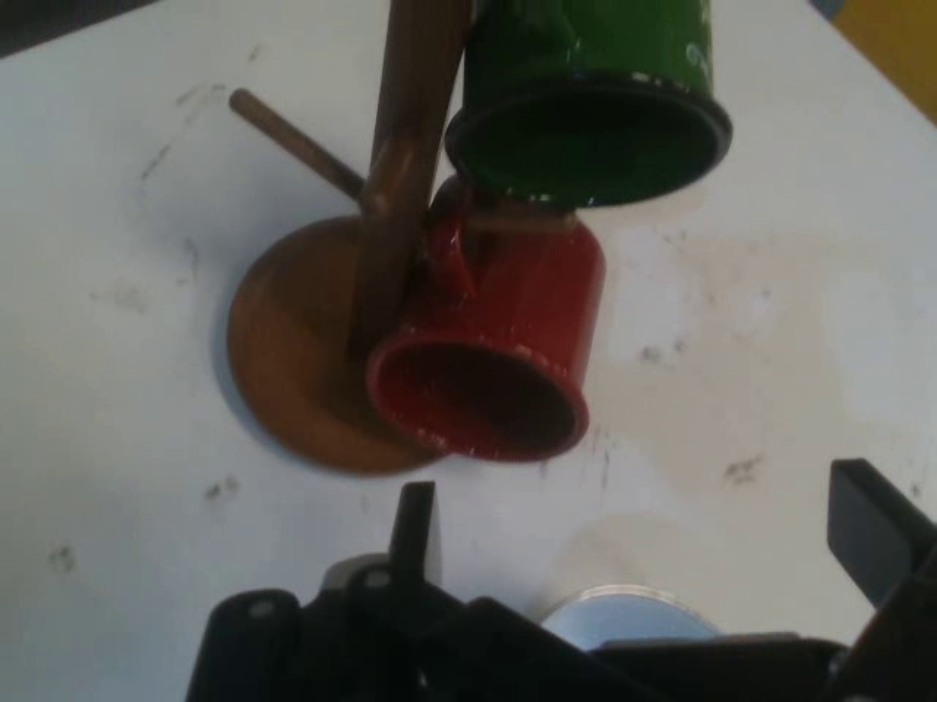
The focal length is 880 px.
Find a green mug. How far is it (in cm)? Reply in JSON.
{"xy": [590, 110], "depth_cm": 32.4}
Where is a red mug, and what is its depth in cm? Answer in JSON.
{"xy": [479, 372], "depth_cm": 42.5}
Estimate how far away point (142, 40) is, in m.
0.529
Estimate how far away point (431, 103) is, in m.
0.282
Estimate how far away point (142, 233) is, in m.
0.475
